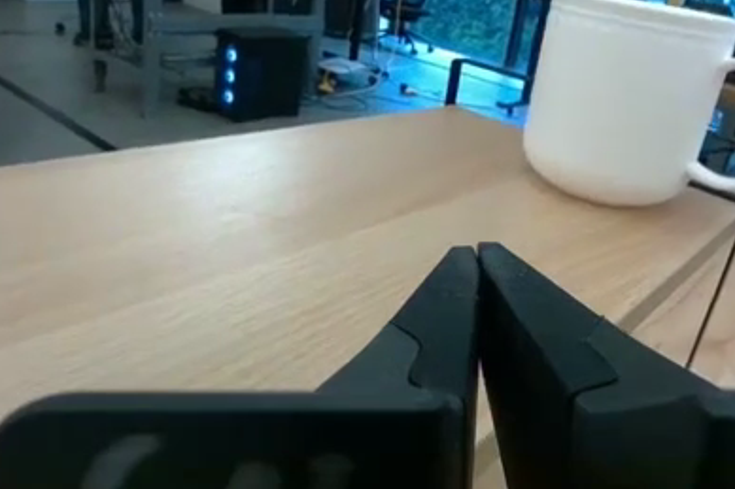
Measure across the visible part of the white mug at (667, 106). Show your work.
True size ≈ 8.8 cm
Edge pixels: (648, 204), (686, 10)
Size in the image = √((686 - 648)² + (204 - 10)²) = 198 px
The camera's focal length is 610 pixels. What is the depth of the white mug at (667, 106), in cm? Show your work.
Distance from the camera = focal length × true size / size in the image = 610 × 8.8 / 198 = 27.1 cm
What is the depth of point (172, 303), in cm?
16.8
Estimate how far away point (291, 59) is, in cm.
328.3
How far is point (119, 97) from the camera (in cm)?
330.7
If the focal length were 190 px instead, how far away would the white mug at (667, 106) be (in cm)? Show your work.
Distance from the camera = focal length × true size / size in the image = 190 × 8.8 / 198 = 8.4 cm
